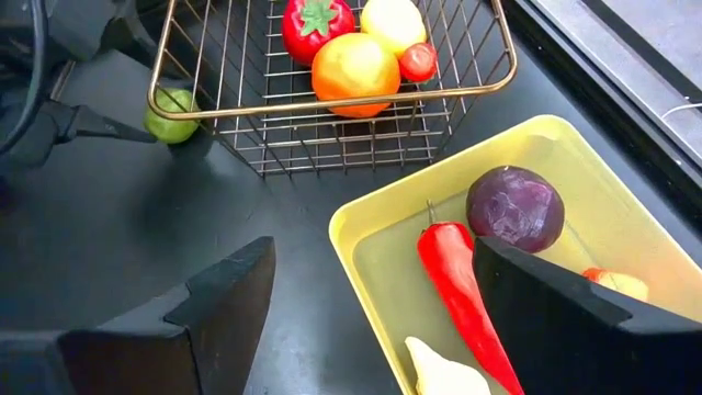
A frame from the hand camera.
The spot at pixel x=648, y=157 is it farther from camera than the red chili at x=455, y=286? yes
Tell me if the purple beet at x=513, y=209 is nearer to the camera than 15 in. yes
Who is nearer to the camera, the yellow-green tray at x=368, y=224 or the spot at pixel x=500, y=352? the spot at pixel x=500, y=352
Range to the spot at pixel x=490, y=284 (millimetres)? 97 mm
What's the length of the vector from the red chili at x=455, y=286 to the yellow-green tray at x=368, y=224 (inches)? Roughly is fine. 3 in
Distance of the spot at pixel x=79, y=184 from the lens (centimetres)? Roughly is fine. 34 cm
